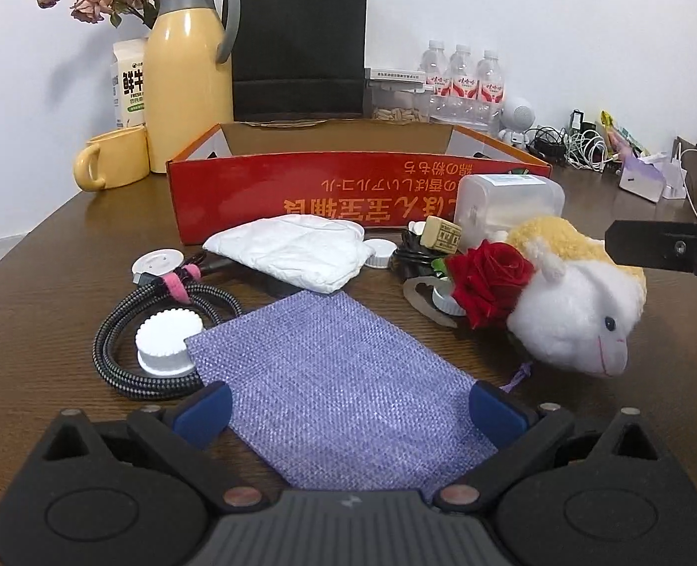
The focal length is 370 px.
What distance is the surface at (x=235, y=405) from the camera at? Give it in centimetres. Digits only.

13.9

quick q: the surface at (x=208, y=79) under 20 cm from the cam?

No

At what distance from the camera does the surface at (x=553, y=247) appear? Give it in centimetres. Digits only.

19.9

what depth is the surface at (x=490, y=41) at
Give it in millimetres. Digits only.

652

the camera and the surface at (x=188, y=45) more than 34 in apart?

No

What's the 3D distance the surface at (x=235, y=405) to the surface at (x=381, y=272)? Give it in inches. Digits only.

5.7

